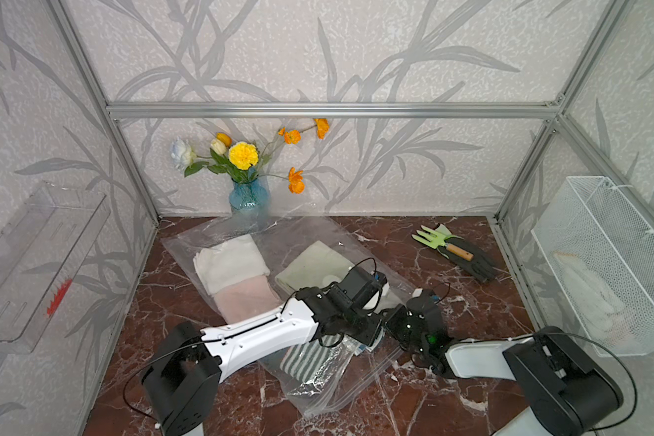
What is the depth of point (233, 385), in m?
0.88
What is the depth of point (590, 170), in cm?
84.8
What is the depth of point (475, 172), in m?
1.15
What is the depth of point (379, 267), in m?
1.06
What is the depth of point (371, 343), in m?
0.72
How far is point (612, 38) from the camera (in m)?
0.81
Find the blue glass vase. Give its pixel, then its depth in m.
(246, 200), 1.128 m
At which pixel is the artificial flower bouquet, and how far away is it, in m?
(241, 161), 0.923 m
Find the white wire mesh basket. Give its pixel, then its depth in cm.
(641, 300), 60.9 cm
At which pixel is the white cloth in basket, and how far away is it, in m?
(607, 318), 0.739 m
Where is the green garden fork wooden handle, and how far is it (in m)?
(452, 249), 1.122 m
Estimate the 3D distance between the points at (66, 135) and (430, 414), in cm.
106.1
